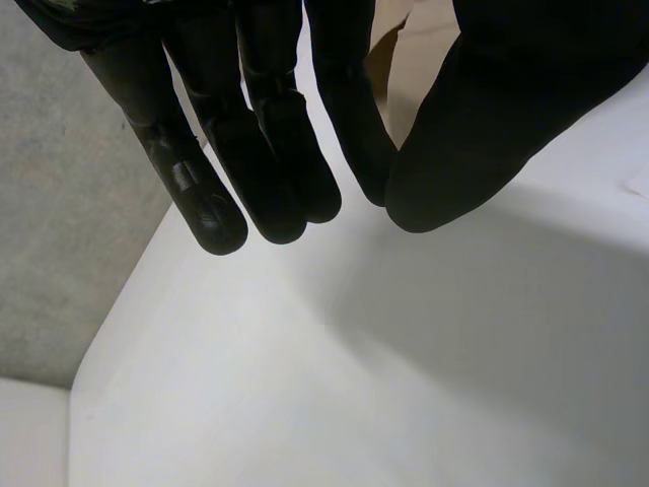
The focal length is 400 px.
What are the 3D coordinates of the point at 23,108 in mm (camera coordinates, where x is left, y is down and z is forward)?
(342, -158, 447)

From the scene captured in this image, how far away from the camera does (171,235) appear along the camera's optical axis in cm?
49.8

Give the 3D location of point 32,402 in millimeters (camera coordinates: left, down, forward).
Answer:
(359, 191, 484)

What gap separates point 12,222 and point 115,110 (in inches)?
7.15

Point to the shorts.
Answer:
(411,62)

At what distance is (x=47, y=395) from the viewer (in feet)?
1.667

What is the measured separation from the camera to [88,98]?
47.6 centimetres

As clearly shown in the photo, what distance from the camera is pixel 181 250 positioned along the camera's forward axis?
454mm

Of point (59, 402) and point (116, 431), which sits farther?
point (59, 402)

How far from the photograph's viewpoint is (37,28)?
0.435 metres

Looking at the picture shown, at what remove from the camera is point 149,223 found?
549 millimetres

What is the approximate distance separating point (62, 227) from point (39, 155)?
3.54 inches

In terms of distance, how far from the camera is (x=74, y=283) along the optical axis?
52.4 cm

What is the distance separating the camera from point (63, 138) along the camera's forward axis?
47.4cm

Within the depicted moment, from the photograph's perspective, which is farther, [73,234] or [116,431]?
[73,234]

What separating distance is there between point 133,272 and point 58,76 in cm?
25.3

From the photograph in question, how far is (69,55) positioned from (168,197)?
7.73 inches
